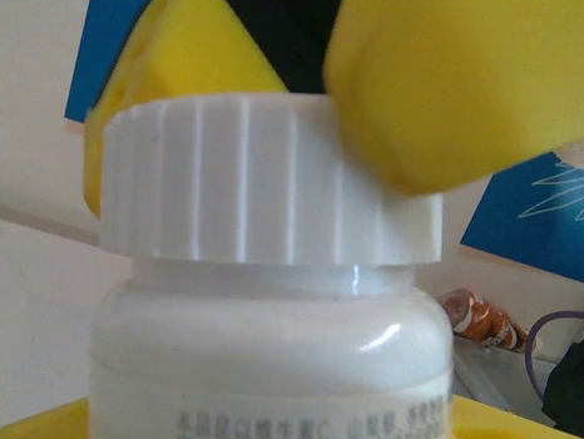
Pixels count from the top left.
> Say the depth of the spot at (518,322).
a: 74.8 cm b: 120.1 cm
a
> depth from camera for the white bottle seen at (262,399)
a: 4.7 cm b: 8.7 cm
a
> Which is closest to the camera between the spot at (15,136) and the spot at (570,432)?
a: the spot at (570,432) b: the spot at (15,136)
a
